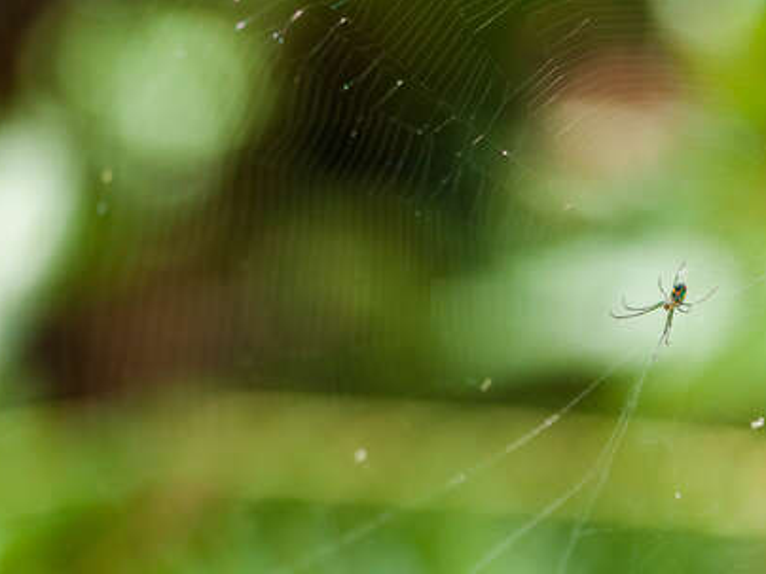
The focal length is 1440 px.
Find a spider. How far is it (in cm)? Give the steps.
Pixel: (666, 304)
Endpoints: (613, 317), (717, 288)
Size in the image = sqrt((717 - 613)**2 + (317 - 288)**2) = 108 px
Physical size ~ 1.9 cm
Distance = focal length * physical size / size in the image = 1440 * 1.9 / 108 = 25.3 cm
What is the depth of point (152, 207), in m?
0.290
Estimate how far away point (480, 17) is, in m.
0.255
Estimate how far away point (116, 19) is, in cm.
29.0
